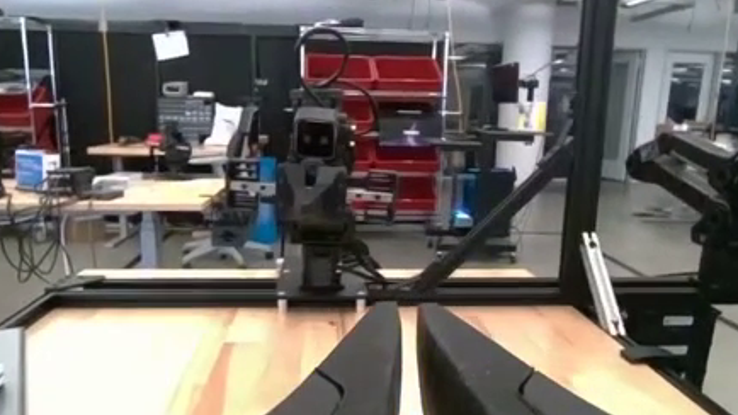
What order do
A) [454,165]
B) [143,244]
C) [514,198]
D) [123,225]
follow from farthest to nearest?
[454,165] > [123,225] > [143,244] > [514,198]

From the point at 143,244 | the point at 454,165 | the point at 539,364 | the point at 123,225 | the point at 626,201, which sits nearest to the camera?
the point at 539,364

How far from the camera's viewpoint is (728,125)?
4.88 metres

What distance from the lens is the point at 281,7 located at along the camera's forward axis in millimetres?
5010

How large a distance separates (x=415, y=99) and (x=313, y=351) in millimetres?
4270

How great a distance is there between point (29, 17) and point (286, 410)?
5638 mm

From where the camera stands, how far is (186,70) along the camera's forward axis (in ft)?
15.97

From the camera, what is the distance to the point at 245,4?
16.357 feet

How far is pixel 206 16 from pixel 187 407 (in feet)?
16.45

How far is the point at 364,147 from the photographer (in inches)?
187.94

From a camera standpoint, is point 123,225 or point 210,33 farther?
point 210,33

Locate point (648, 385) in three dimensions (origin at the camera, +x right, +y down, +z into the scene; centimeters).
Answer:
(28.7, 18.3, 55.7)

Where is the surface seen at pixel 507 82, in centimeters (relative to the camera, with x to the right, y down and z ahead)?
(109.5, -98.2, 442.5)

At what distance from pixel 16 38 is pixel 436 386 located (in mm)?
5620

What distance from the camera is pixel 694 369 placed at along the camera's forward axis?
808 millimetres

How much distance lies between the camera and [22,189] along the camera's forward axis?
212.7 centimetres

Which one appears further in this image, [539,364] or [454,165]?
[454,165]

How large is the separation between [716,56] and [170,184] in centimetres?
485.5

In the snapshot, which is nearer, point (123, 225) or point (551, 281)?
point (551, 281)

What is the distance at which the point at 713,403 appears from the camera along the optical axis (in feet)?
1.71

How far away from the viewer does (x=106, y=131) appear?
15.771 feet

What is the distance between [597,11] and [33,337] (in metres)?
0.82

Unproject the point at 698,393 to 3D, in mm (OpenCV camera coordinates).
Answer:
(327, 185, 539)
